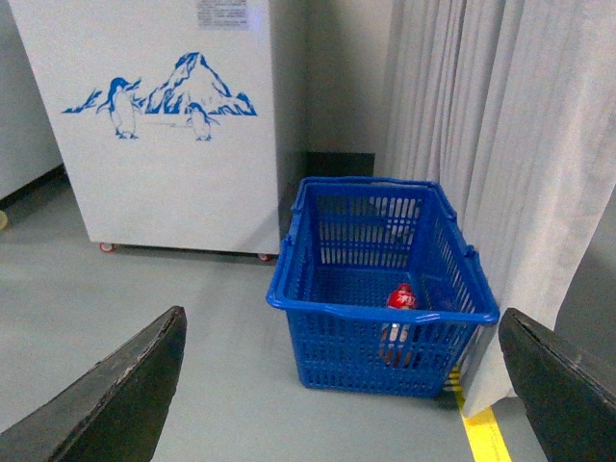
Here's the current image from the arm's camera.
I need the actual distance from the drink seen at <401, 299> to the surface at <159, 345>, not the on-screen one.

743 mm.

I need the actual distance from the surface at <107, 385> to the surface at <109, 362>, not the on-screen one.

7 mm.

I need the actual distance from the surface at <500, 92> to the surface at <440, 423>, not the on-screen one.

524 mm.

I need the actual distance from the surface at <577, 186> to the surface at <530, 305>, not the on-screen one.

175 mm.

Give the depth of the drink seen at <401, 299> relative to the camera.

784 mm.

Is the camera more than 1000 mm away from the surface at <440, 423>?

No.

